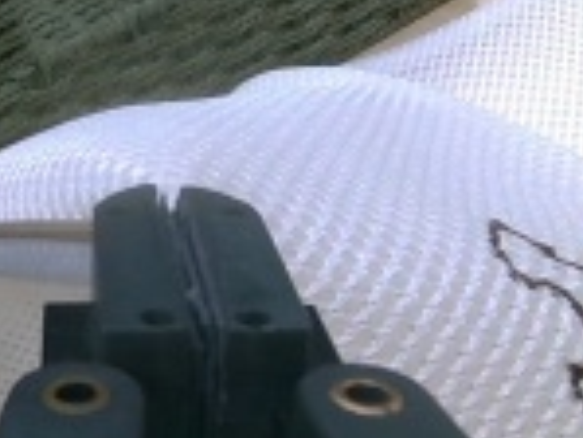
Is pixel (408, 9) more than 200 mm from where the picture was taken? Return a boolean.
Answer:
true
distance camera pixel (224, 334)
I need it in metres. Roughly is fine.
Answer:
Roughly 0.08 m from the viewpoint.
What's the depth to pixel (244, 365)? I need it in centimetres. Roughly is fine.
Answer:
Approximately 8 cm.
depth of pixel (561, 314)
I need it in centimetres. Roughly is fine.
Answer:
About 19 cm from the camera.
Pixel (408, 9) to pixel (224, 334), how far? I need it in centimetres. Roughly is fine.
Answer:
My estimate is 35 cm.
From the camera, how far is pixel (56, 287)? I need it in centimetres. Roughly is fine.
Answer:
Depth: 17 cm.
